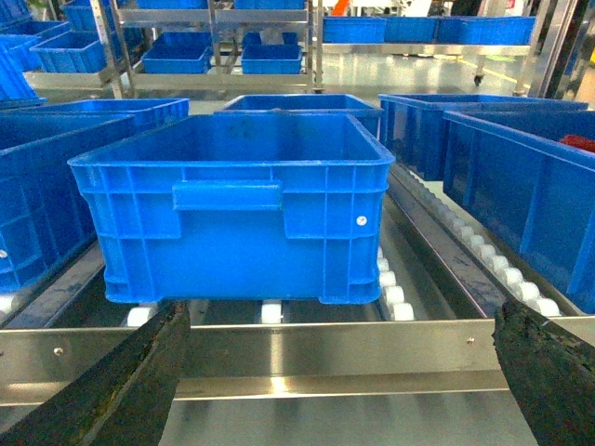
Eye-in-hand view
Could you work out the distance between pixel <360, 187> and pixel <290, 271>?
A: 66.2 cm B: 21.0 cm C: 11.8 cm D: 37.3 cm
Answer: C: 11.8 cm
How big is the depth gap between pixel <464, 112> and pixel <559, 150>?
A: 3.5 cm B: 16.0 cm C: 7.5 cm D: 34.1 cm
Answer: D: 34.1 cm
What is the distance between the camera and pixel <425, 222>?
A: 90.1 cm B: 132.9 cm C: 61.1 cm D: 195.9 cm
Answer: C: 61.1 cm
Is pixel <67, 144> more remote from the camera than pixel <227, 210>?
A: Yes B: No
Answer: A: Yes
